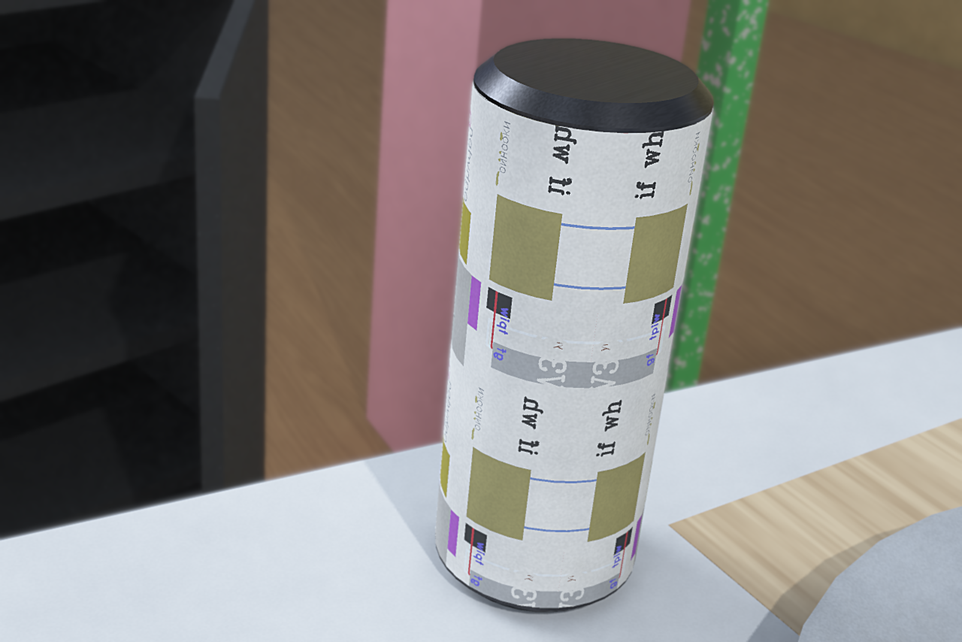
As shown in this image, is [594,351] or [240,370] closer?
[594,351]

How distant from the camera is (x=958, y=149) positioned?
10.110 feet

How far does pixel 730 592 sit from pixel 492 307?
0.109 meters

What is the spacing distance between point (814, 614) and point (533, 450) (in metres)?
0.077

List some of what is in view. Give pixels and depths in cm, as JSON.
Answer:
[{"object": "can", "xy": [564, 313], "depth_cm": 29.0}]

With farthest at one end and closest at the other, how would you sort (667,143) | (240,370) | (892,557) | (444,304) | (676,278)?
(444,304) → (240,370) → (892,557) → (676,278) → (667,143)

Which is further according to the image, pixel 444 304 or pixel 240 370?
pixel 444 304

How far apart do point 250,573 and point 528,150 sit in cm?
13.6

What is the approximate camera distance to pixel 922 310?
7.599 ft

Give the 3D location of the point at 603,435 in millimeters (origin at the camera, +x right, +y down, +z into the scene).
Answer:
(28, 26, 306)

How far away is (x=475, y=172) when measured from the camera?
0.956ft

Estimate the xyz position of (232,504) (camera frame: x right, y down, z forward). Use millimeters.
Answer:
(-68, 50, 363)

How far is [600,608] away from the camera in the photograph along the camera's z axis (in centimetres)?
33.7

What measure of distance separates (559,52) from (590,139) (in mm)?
37

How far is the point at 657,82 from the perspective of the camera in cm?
28.6

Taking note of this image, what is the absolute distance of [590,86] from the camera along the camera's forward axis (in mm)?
279

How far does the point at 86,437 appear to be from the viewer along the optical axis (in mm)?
1216

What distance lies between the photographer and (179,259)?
1.210 m
